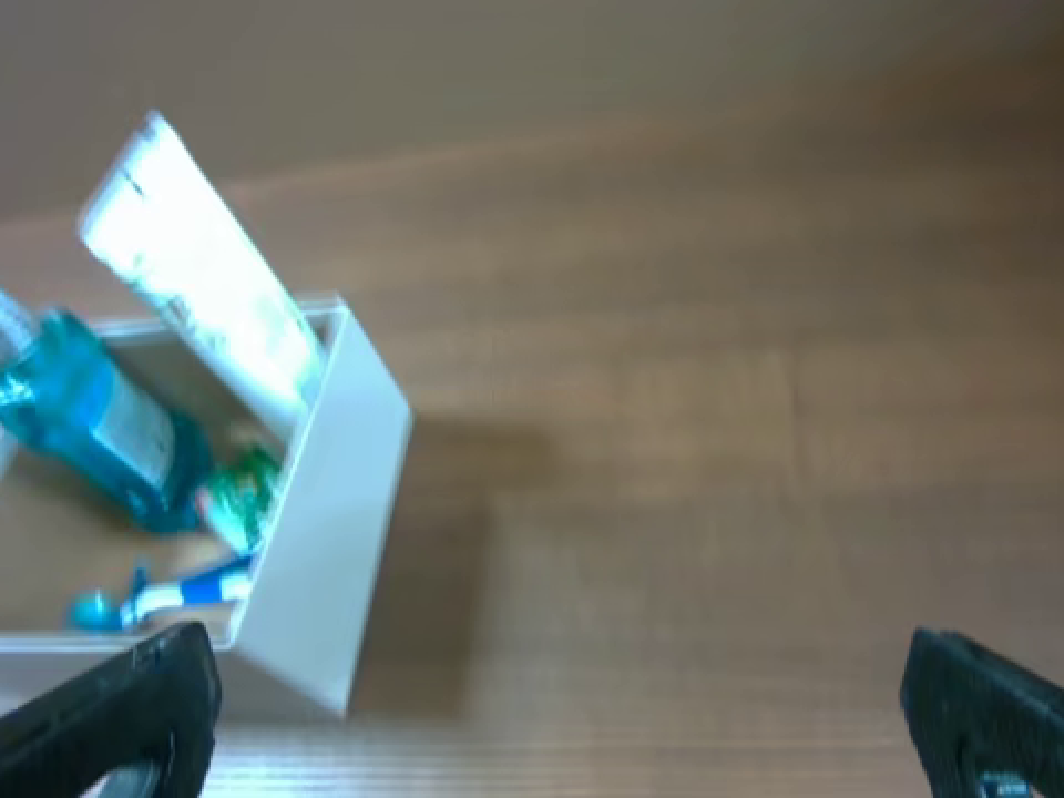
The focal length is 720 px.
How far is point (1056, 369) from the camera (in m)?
0.39
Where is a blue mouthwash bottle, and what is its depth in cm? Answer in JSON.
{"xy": [80, 413], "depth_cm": 36.1}
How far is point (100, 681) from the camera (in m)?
0.07
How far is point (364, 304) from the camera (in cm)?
53.5
